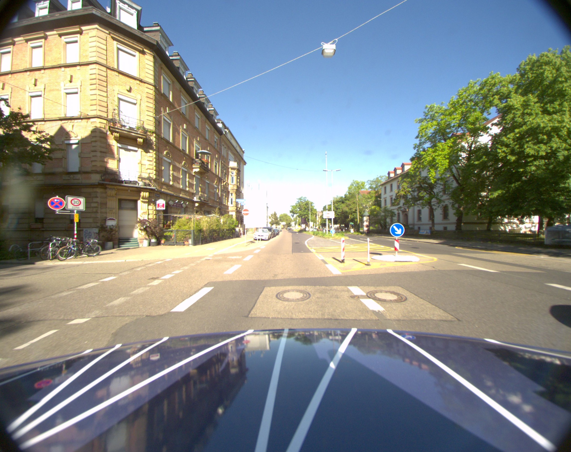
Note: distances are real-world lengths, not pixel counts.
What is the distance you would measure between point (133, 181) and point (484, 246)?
2765 cm

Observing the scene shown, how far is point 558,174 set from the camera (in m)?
14.3

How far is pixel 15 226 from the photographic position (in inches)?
562

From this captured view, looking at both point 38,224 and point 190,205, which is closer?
point 38,224

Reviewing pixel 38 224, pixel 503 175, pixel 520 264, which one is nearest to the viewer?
pixel 520 264

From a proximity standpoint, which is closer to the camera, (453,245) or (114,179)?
(114,179)

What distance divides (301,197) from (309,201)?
10.9 meters

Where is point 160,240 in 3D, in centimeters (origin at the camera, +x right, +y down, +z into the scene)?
(-1017, 97, 1614)

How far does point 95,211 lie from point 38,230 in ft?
16.2

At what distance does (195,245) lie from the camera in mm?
16266

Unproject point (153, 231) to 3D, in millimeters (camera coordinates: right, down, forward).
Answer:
(-9937, 247, 15008)

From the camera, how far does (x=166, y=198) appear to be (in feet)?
56.5

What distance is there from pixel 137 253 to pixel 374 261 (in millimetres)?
13688

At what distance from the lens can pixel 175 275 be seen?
23.1 ft

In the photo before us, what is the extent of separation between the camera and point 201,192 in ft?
78.7

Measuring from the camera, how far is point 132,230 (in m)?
15.3

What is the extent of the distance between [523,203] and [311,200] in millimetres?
41399

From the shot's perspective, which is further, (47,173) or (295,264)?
(47,173)

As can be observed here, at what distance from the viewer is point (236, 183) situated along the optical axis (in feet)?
114

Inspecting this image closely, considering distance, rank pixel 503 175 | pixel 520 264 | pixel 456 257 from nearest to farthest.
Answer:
pixel 520 264
pixel 456 257
pixel 503 175

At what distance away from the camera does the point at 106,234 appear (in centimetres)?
1386

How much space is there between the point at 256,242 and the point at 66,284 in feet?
51.5

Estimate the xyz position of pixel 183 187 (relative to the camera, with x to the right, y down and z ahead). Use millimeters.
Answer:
(-10369, -4037, 20083)
